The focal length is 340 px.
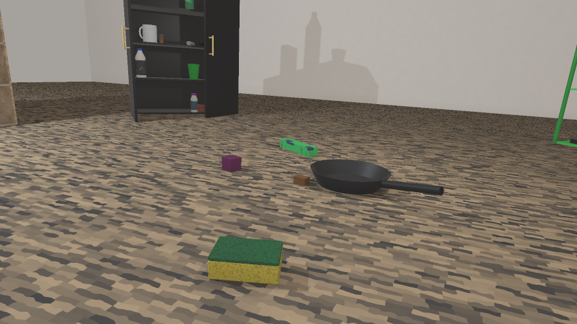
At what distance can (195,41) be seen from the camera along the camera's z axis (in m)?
2.44

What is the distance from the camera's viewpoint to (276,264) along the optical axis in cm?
52.4

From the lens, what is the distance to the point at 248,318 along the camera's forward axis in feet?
1.51

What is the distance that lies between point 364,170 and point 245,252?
2.177 feet

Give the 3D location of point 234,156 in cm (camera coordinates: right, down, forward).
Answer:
(-17.7, -1.8, 111.7)

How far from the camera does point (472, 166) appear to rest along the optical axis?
4.353 feet

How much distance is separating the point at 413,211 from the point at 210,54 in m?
1.70

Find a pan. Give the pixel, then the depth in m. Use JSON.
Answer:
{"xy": [362, 174], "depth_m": 1.119}

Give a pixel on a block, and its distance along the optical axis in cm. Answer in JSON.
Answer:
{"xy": [301, 180], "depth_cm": 100.2}

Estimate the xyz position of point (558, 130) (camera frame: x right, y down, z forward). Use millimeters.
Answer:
(1522, -180, 1942)

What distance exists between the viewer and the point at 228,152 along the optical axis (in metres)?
1.35

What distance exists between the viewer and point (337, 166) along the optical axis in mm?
1138

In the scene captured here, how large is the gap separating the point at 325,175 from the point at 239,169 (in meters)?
0.28

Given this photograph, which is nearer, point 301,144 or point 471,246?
point 471,246

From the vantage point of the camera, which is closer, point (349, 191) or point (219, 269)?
point (219, 269)

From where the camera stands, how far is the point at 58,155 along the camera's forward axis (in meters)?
1.18

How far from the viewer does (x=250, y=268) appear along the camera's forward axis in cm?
52.8

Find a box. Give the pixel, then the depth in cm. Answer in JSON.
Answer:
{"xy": [299, 147], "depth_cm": 137.9}

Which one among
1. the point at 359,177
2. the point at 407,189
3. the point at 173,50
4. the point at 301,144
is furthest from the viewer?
the point at 173,50

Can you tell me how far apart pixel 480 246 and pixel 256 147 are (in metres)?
0.96
